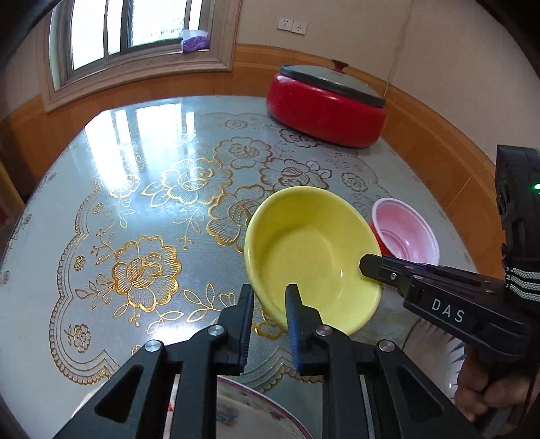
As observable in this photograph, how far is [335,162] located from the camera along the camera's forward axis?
388mm

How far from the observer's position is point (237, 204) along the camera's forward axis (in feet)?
0.904

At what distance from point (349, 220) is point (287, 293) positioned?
0.098 m

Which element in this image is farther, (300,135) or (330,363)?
(300,135)

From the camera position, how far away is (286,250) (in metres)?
0.177

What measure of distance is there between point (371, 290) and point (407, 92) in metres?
1.561

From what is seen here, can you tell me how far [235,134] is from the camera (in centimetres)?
39.6

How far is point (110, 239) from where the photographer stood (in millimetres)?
208

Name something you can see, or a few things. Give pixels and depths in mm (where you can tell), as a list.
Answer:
- window (134,30)
- yellow bowl (311,250): 184 mm

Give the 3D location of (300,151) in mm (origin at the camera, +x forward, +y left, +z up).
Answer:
(392, -64, 170)

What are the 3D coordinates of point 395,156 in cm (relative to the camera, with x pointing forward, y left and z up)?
(49.9, -37.4, 23.3)

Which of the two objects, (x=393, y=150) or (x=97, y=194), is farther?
(x=393, y=150)

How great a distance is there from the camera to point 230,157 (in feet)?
1.117

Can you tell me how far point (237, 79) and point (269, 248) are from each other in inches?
48.76

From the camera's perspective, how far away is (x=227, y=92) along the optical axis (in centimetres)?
102.1

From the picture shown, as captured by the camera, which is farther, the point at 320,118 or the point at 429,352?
the point at 320,118

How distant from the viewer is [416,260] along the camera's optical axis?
0.238 meters

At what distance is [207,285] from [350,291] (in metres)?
0.138
